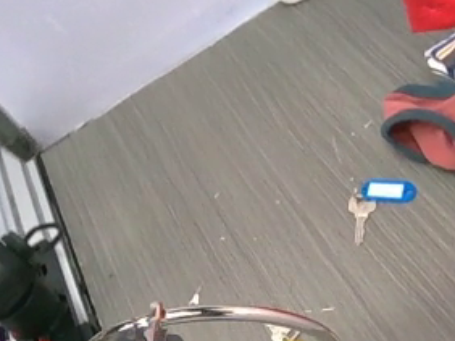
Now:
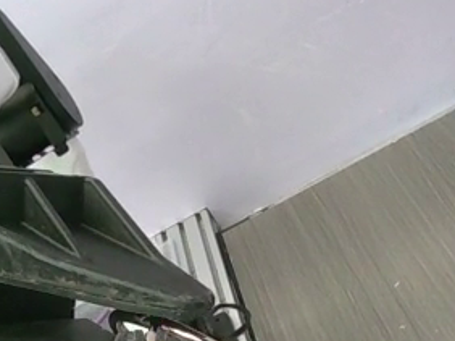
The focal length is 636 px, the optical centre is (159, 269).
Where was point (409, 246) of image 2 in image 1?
[227, 154]
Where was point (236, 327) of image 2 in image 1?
[57, 250]
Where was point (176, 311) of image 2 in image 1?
moved
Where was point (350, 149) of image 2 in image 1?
[169, 55]
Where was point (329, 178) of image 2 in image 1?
[148, 87]
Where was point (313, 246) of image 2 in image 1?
[134, 161]
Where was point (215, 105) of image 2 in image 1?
[15, 10]
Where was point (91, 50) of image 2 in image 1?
out of view
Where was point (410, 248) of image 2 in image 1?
[228, 156]
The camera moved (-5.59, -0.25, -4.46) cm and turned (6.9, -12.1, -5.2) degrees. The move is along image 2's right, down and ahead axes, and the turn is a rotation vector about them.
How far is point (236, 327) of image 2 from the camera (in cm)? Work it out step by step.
Same point in image 1: (57, 250)
Lens distortion: small
Without the rotation = (57, 250) rotated by (-6.9, 12.1, 5.2) degrees = (191, 324)
Disparity in x = 191 − 236 = -45 px
Pixels from centre = 191 − 159 = 32 px
Depth = (focal length × move right − pixels from centre × move ahead) ÷ disparity = (636 × (-5.59) − 32 × (-4.46)) ÷ (-45) = (-3555.24 − (-142.72)) ÷ (-45) = -3412.52 ÷ (-45) = 75.8 cm
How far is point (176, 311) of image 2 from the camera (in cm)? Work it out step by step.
Same point in image 1: it moved, so can't triangulate
Depth by eye ≈ 15.6 cm
